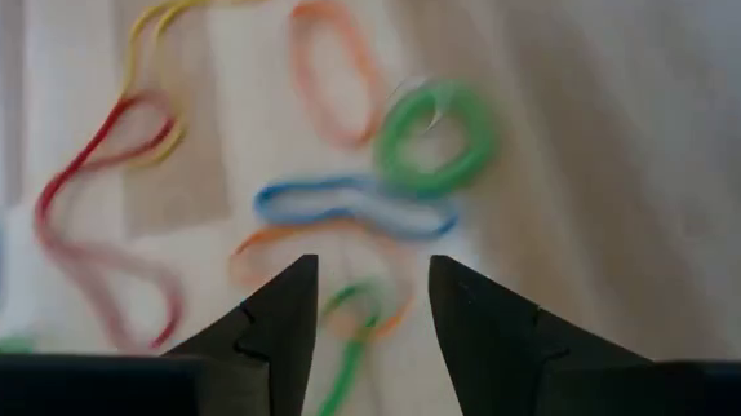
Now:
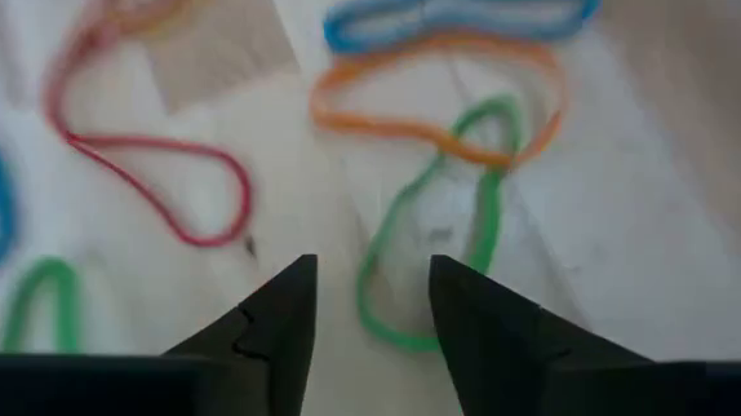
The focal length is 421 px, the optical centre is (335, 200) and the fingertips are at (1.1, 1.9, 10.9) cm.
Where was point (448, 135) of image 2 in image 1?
[329, 302]
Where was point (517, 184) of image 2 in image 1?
[370, 352]
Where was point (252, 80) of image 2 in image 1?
[196, 225]
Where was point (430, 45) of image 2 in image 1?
[331, 228]
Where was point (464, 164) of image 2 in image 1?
[335, 329]
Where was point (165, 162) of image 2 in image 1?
[117, 273]
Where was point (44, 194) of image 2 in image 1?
[20, 281]
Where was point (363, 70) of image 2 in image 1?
[277, 237]
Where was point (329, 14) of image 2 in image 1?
[264, 187]
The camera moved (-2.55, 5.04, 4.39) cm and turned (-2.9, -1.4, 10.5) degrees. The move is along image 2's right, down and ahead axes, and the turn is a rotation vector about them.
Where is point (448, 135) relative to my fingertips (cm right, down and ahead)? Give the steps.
In image 1: (329, 302)
Lens distortion: small
With the camera's turn undone = (329, 302) rotated by (2.9, 1.4, -10.5) degrees = (356, 278)
Shift in y = 278 - 135 = 143 px
Pixels from centre = 278 - 200 = 78 px
Depth = (focal length * move down - pixels from centre * move ahead) / shift = (421 * 5.04 - 78 * 4.39) / 143 = (2121.84 - 342.42) / 143 = 1779.42 / 143 = 12.4 cm
Right of the camera = (x - centre x) * depth / focal length = (448 - 335) * 12.4 / 421 = 3.3 cm
Down from the camera = (y - centre y) * depth / focal length = (135 - 200) * 12.4 / 421 = -1.9 cm
Offset = (right, down, depth) - fingertips = (3.3, -1.9, 12.4) - (1.1, 1.9, 10.9) = (2.2, -3.8, 1.5) cm
Between the fingers? no
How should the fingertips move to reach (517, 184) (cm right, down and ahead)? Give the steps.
In image 1: (370, 352)
Lens distortion: small
With the camera's turn undone = (370, 352) rotated by (2.9, 1.4, -10.5) degrees = (405, 319)
Shift in y = 319 - 184 = 135 px
Pixels from centre = 319 - 200 = 119 px
Depth = (focal length * move down - pixels from centre * move ahead) / shift = (421 * 5.04 - 119 * 4.39) / 135 = (2121.84 - 522.41) / 135 = 1599.43 / 135 = 11.8 cm
Right of the camera = (x - centre x) * depth / focal length = (517 - 335) * 11.8 / 421 = 5.1 cm
Down from the camera = (y - centre y) * depth / focal length = (184 - 200) * 11.8 / 421 = -0.4 cm
Offset = (right, down, depth) - fingertips = (5.1, -0.4, 11.8) - (1.1, 1.9, 10.9) = (4.0, -2.3, 0.9) cm
Between the fingers? no
